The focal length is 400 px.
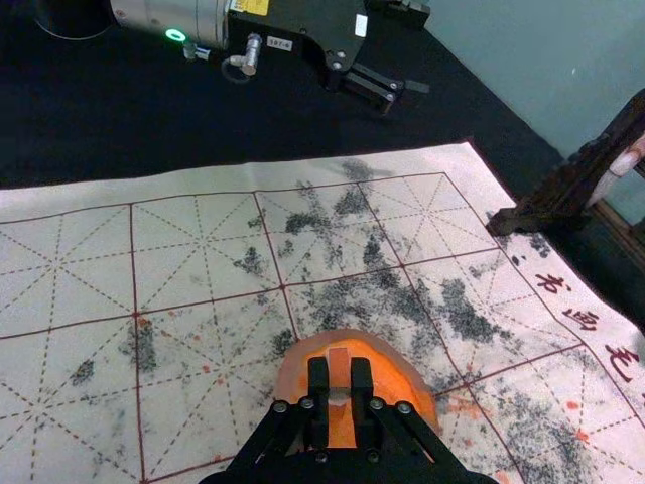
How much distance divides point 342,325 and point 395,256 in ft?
0.261

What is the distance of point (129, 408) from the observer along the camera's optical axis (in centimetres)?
22.0

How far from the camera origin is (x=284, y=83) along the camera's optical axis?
0.466 m

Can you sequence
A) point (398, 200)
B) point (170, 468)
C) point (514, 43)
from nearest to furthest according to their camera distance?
point (170, 468), point (398, 200), point (514, 43)

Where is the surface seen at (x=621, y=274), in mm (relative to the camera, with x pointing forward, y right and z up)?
(339, 260, -28)

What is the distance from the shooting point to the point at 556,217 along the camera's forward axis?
13.63 inches

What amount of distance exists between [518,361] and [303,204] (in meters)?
0.203

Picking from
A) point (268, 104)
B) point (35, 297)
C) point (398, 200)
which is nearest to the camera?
point (35, 297)

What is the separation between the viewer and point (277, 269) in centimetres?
29.5

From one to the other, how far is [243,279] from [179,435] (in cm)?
10.7

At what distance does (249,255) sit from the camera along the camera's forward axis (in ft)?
0.982

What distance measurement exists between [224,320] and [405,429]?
16.3cm

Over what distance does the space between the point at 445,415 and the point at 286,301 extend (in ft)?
0.410

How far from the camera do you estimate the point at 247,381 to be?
24.0 centimetres

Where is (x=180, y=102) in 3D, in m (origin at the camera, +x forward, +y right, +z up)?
(0.411, -0.145, 0.145)

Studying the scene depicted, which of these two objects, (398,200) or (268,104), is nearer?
(398,200)

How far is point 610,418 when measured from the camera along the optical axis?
24.9 centimetres

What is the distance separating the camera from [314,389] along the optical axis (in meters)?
0.144

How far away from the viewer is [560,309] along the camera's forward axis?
1.010 feet

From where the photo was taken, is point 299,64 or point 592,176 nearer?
point 592,176

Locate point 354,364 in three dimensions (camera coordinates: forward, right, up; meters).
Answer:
(0.152, 0.013, -0.047)

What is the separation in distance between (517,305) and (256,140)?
27.4 cm

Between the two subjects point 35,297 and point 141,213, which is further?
point 141,213
